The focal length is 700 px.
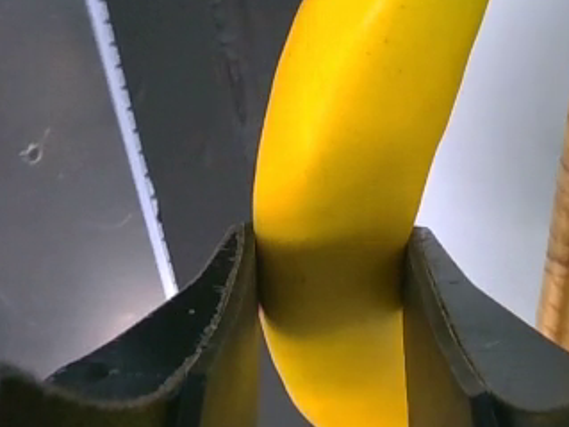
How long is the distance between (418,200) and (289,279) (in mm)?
28

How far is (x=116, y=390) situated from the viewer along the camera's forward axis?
74 millimetres

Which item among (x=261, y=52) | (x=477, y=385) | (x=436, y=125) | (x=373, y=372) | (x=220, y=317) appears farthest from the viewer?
(x=261, y=52)

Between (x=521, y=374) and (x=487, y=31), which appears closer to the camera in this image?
(x=521, y=374)

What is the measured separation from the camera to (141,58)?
333 millimetres

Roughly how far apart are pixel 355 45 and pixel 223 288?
0.042 metres

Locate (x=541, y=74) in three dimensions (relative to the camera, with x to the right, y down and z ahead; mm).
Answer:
(98, -53, 256)

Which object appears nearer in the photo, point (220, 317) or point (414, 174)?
point (220, 317)

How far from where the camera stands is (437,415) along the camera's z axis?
0.090 metres

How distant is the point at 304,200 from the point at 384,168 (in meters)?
0.015

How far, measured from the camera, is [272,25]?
30.0cm

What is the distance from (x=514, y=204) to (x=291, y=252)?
0.170 meters

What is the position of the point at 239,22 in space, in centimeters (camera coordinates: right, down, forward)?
(-2.0, -8.5, 30.7)

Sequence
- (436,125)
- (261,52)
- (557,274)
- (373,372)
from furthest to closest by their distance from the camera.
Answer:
(261,52)
(557,274)
(373,372)
(436,125)

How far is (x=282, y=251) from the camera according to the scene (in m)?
0.130

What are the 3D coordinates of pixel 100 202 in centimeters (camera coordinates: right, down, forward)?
(-9.2, -0.6, 36.3)

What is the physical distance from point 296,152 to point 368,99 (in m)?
0.016

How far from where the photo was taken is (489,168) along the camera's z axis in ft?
0.899

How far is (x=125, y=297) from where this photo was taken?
370 mm

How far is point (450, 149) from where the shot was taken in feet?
0.914

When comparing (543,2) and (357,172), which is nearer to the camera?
(357,172)

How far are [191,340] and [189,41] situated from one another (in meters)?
0.252

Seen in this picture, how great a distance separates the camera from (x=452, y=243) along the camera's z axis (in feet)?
0.945
